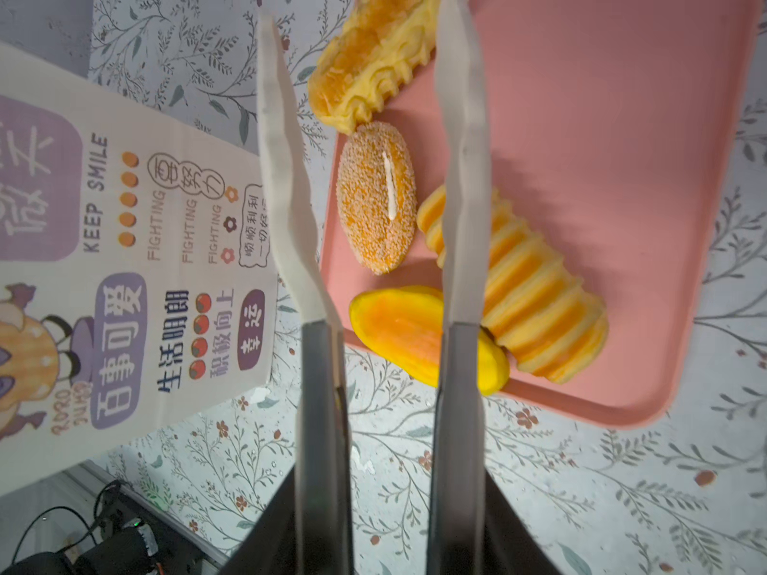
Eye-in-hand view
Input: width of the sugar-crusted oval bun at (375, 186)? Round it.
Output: 6 cm.
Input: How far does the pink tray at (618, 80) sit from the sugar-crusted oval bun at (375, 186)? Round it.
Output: 17 cm.
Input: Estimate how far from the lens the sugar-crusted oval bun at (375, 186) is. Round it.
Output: 23 cm.
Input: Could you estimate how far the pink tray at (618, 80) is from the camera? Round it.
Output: 21 cm.
